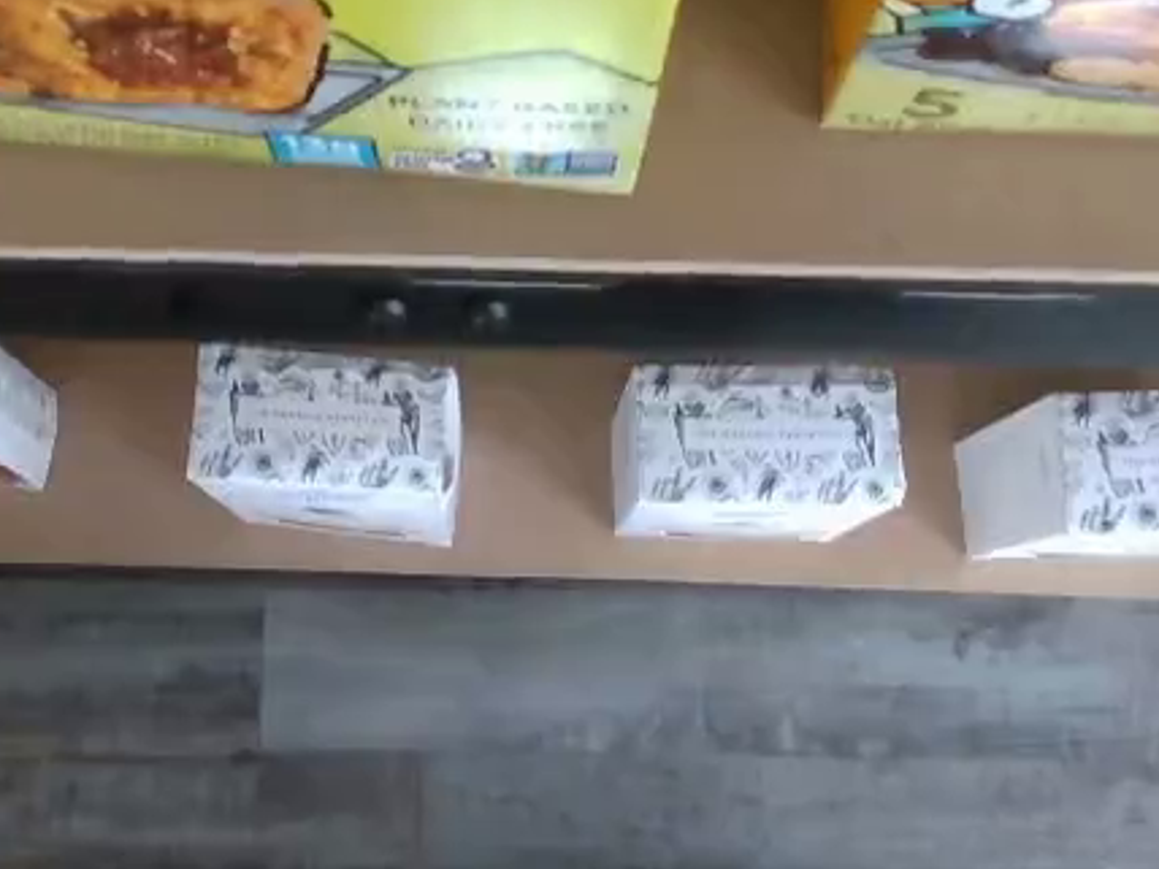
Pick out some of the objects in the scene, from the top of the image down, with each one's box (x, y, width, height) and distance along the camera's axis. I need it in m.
white and yellow box: [187, 344, 273, 203], 0.751 m
white and yellow box: [612, 363, 292, 178], 0.748 m

